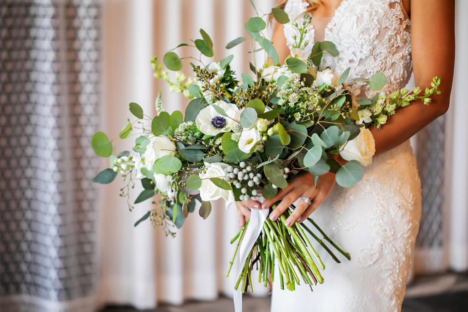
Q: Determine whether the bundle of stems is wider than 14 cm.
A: yes
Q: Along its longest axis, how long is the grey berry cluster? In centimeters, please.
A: 7.0 cm
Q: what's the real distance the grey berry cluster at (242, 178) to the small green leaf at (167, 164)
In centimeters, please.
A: 14.9 cm
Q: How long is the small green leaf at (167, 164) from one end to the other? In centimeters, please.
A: 5.6 cm
